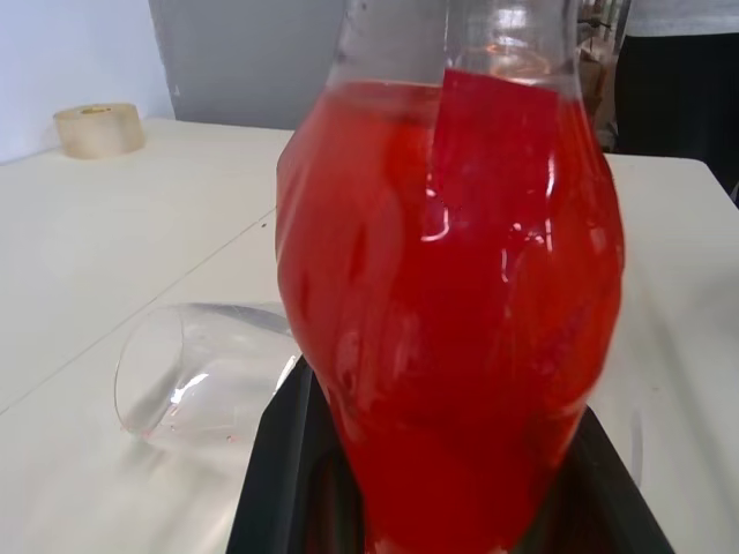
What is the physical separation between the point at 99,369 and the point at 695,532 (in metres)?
0.280

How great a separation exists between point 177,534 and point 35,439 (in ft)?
0.306

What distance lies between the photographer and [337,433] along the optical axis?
0.207ft

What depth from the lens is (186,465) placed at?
0.638 ft

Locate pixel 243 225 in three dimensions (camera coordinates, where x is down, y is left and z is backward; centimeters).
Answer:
(-4.6, 10.8, -38.9)

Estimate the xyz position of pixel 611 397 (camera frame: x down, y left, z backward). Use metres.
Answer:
(0.057, -0.116, -0.216)

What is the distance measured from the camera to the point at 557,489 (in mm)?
63

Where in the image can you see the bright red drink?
(449,300)

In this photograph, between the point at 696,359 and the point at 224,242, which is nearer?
the point at 696,359

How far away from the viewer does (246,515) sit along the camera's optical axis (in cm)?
5.4

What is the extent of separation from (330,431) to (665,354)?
9.34 inches

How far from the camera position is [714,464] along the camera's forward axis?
0.185m

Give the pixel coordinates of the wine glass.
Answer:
[195,369]

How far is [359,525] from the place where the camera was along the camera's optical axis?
6.4cm

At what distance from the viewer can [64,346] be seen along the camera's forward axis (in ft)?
0.857

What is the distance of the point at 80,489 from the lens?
0.611 feet

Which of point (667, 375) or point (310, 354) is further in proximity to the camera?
point (667, 375)

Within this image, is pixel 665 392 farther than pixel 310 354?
Yes

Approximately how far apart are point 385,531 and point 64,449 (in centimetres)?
20.2
